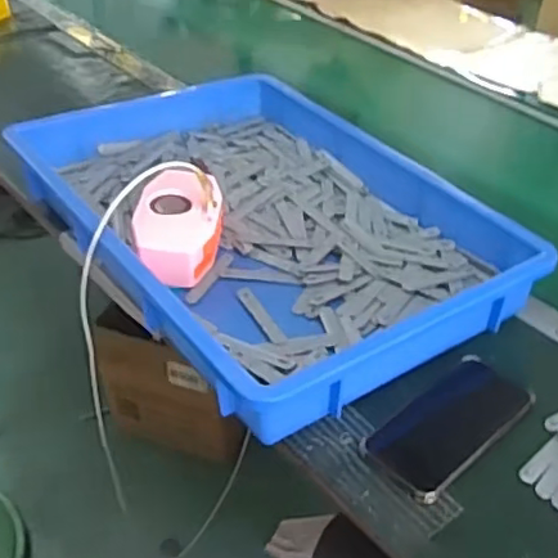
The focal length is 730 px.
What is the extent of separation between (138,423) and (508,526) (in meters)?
1.025

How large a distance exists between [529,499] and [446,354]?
0.176 metres

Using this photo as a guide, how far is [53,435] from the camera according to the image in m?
1.590

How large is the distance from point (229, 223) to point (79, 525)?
79.1 cm

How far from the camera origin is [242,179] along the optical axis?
3.005 ft

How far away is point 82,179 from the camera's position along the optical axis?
93.3 centimetres

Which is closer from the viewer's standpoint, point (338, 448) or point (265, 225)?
point (338, 448)

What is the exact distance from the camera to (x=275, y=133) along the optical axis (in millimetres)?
1030

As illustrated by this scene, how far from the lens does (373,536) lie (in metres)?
0.557

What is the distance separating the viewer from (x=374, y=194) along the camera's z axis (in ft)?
2.988

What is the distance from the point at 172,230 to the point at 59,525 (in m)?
0.830

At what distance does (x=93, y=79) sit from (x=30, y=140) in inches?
16.22

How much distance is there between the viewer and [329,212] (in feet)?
2.872

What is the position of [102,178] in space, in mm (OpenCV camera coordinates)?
(-214, -124, 943)

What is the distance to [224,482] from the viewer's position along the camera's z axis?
4.559 feet

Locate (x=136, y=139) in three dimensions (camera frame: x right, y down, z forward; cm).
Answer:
(-18.1, -18.3, 99.4)

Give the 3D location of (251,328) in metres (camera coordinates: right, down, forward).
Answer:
(-0.025, 0.050, 0.739)

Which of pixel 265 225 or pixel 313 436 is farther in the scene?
pixel 265 225

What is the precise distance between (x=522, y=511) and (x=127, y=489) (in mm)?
972

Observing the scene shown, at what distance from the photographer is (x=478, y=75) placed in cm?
127.5
